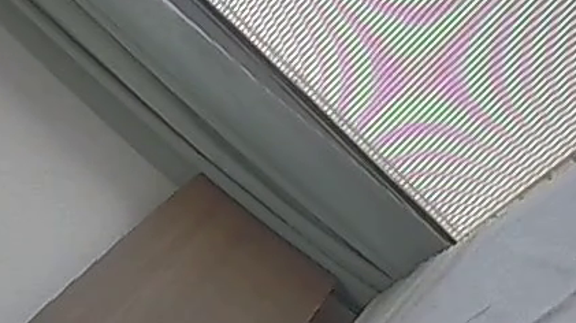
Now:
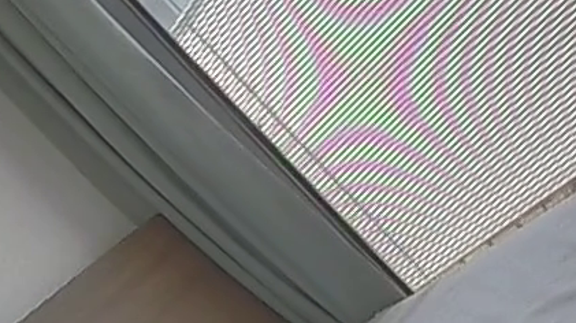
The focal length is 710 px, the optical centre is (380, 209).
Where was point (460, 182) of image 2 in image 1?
[501, 129]
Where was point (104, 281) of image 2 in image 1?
[150, 242]
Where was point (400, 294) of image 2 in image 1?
[444, 243]
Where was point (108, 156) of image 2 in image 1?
[147, 119]
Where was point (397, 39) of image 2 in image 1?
out of view
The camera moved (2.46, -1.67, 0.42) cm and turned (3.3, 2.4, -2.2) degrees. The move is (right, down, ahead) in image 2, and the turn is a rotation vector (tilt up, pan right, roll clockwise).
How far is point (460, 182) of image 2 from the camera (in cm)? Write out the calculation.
Match in image 1: (501, 129)
Lens distortion: small
With the camera's turn undone = (501, 129) rotated by (-3.3, -2.4, 2.2) degrees = (472, 175)
Shift in x = 472 - 460 = 12 px
Pixels from centre = 472 - 380 = 92 px
Depth = (focal length * move right - pixels from centre * move ahead) / shift = (710 * 2.46 - 92 * 0.42) / 12 = (1746.6 - 38.64) / 12 = 1707.96 / 12 = 142.3 cm
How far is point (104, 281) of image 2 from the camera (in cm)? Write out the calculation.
Match in image 1: (150, 242)
Lens distortion: too large to triangulate
Depth by eye ≈ 134.8 cm
